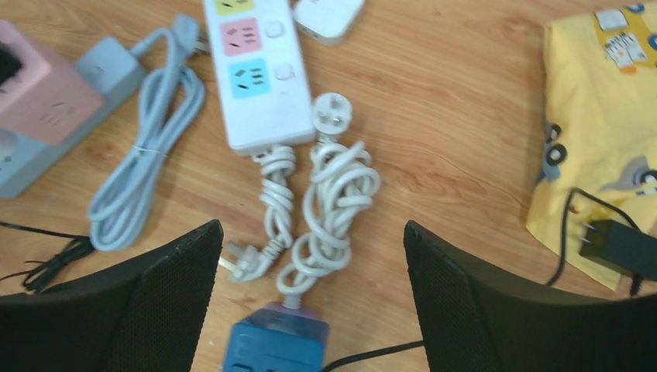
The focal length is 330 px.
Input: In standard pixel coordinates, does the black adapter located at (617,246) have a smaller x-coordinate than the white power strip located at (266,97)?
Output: No.
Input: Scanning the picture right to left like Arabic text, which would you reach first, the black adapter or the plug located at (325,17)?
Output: The black adapter.
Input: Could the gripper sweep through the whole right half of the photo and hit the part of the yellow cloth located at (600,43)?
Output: Yes.
